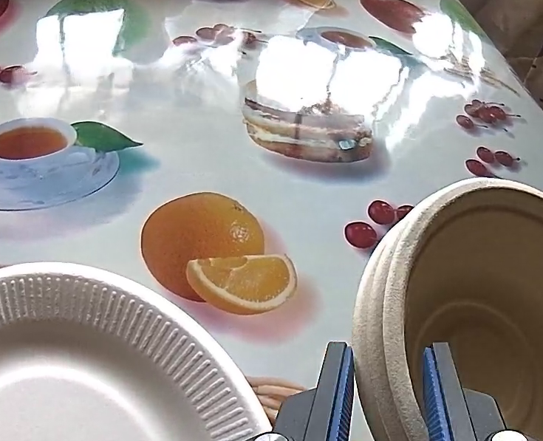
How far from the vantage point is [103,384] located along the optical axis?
0.162 m

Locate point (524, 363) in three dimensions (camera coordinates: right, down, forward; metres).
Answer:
(0.107, 0.063, 0.166)

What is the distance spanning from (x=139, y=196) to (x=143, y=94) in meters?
0.083

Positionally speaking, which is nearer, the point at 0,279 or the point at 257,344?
the point at 0,279

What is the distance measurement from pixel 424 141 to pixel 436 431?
284 millimetres

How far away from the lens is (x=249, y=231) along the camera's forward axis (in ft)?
0.795

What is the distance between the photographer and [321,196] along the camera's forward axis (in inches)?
10.65

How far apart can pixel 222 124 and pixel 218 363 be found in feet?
0.544

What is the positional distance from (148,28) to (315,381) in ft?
0.924

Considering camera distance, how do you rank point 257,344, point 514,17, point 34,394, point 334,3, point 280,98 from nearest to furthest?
point 34,394
point 257,344
point 280,98
point 334,3
point 514,17

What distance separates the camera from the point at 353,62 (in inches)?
14.63

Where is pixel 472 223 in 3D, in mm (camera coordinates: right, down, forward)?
(75, 1, 158)

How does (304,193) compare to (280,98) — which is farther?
(280,98)

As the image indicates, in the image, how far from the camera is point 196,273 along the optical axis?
0.220 meters

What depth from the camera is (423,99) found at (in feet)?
1.208

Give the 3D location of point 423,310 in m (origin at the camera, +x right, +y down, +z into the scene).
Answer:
(0.058, 0.035, 0.165)

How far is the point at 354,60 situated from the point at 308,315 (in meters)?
0.246

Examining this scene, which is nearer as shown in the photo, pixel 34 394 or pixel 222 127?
pixel 34 394

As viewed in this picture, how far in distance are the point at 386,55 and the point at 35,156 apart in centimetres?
31.2

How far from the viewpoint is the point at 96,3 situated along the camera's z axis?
330 millimetres

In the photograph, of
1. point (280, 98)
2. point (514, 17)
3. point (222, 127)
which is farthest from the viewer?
point (514, 17)

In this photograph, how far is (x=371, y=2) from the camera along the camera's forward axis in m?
0.466

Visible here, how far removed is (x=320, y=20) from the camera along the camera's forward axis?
40.4 cm
